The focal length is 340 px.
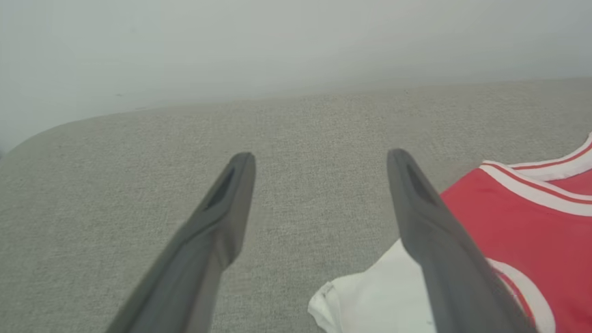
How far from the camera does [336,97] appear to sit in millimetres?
418

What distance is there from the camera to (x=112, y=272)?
25.0 cm

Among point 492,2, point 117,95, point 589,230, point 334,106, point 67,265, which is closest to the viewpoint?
point 589,230

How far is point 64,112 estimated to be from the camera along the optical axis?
0.598 meters

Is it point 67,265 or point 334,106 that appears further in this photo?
point 334,106

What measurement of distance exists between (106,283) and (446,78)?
57.7cm

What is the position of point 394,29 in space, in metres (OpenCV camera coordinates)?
(0.160, -0.224, 0.517)

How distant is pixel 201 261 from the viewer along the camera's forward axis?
75 millimetres

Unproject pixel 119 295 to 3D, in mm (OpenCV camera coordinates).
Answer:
(-113, 84, 236)

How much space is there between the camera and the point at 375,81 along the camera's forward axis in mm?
578

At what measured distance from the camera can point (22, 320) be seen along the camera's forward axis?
0.770 feet

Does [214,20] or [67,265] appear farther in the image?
[214,20]

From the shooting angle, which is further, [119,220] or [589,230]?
[119,220]

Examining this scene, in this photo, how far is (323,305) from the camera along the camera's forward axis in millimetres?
203

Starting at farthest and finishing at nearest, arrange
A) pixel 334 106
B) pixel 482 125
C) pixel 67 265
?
pixel 334 106 > pixel 482 125 > pixel 67 265

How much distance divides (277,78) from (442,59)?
0.294m

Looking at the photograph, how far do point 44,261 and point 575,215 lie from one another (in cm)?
39.6

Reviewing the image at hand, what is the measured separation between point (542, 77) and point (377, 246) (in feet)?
1.971

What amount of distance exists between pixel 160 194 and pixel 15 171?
18.4 centimetres

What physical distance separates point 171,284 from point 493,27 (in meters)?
0.631

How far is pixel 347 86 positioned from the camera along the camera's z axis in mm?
583

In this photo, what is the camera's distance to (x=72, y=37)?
51.1 centimetres

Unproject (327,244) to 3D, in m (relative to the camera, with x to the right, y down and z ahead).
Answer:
(0.023, 0.056, 0.243)
